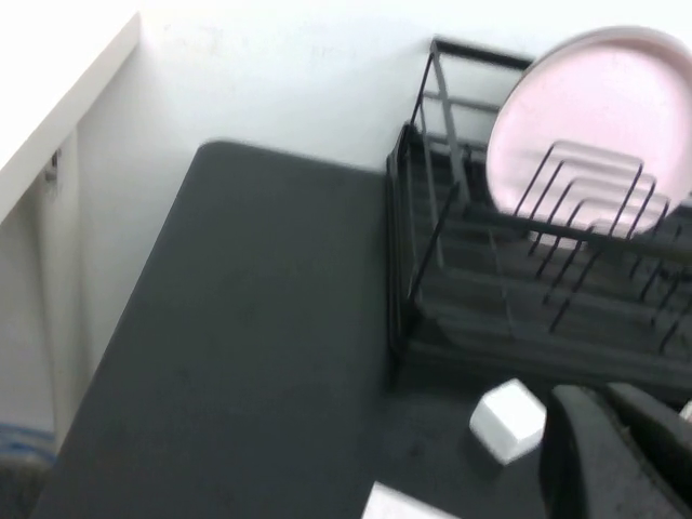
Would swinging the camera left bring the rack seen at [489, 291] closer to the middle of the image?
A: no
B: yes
A
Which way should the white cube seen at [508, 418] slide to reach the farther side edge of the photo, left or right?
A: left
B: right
A
